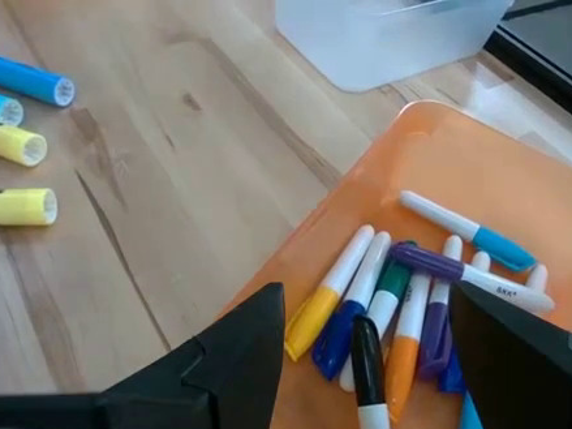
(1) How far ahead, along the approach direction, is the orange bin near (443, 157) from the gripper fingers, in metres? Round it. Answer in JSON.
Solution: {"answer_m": 0.15}
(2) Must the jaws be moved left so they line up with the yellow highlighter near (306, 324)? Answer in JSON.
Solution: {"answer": true}
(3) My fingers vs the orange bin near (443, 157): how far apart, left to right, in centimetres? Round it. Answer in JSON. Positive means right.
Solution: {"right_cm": 5}
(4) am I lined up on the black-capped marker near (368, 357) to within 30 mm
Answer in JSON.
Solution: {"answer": false}
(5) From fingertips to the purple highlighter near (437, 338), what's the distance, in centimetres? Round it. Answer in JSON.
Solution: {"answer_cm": 11}
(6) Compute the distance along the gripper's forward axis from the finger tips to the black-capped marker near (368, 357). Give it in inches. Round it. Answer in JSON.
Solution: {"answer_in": 2}
